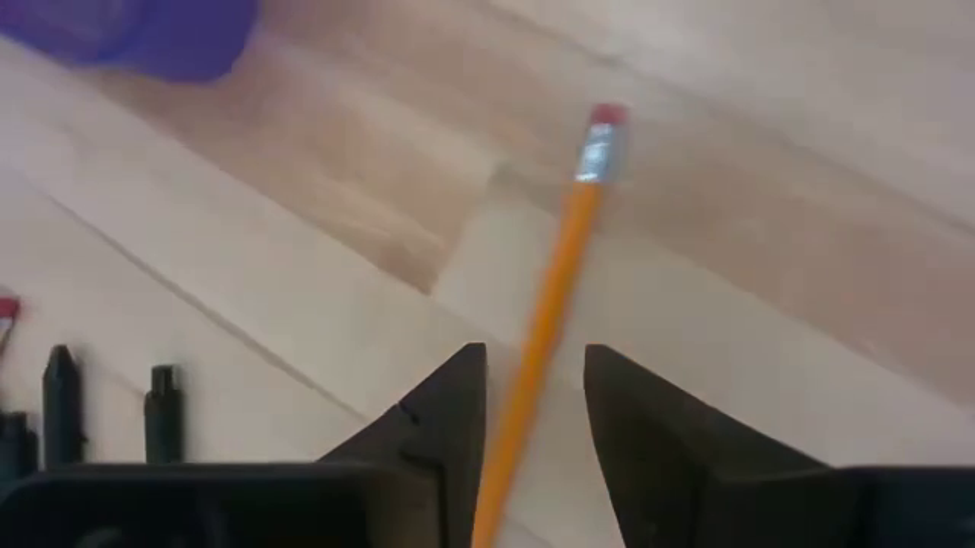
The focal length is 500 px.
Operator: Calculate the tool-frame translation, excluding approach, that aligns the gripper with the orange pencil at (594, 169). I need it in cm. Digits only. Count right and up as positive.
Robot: (1.7, 3.6)
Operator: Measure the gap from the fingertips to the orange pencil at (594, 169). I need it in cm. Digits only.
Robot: 5.3
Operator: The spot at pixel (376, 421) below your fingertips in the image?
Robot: yes
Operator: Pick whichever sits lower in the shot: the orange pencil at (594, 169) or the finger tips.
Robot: the finger tips
